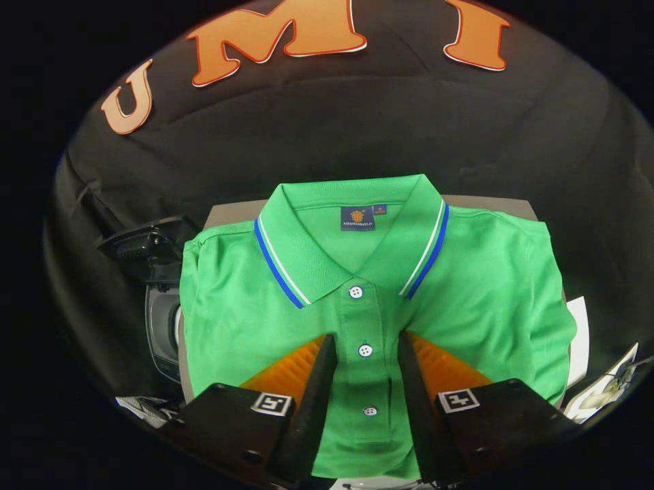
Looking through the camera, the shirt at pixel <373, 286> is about 14.4 cm away.
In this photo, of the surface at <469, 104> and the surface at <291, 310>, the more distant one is the surface at <469, 104>.
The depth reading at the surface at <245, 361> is 12.7 cm.
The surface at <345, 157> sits 56.4 cm from the camera.
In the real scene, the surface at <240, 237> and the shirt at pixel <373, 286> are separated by 13.0 cm, point to point.
